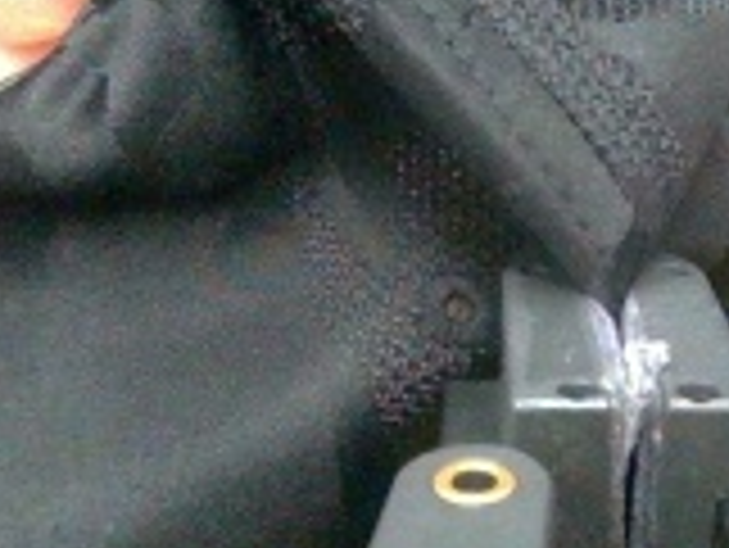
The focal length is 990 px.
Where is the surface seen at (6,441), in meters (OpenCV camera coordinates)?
(-0.037, 0.018, 0.110)

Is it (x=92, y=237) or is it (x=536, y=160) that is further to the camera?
(x=92, y=237)

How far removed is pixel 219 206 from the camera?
12.3 cm

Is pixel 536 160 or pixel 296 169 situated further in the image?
pixel 296 169

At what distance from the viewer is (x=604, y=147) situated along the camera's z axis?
0.338 ft

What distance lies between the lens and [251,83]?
11.8 cm

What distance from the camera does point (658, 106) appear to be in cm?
10.9

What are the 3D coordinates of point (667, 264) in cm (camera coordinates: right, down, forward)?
(3.6, -0.1, 11.2)

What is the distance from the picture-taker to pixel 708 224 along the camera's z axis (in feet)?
0.398

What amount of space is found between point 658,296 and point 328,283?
0.037m

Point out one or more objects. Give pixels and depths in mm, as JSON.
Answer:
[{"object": "cap", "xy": [101, 305], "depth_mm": 119}]

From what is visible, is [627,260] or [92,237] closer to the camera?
[627,260]

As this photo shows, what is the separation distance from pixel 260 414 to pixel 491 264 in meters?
0.029

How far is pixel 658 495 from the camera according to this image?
0.079m

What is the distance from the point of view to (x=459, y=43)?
0.340 feet

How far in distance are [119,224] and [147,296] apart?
0.011 meters

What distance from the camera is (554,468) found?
3.16 inches

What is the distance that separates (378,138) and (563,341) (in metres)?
0.036
